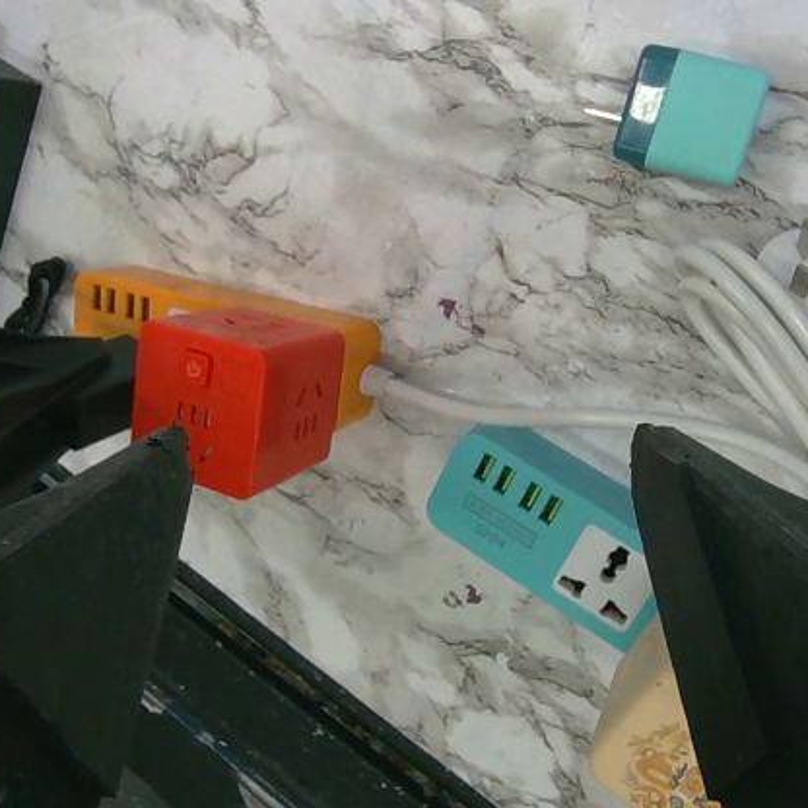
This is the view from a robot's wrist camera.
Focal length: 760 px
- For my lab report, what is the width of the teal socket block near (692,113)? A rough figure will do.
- 45 mm
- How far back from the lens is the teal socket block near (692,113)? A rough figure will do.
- 262 mm
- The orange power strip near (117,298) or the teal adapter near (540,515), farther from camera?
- the orange power strip
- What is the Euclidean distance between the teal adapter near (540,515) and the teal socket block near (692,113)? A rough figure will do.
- 162 mm
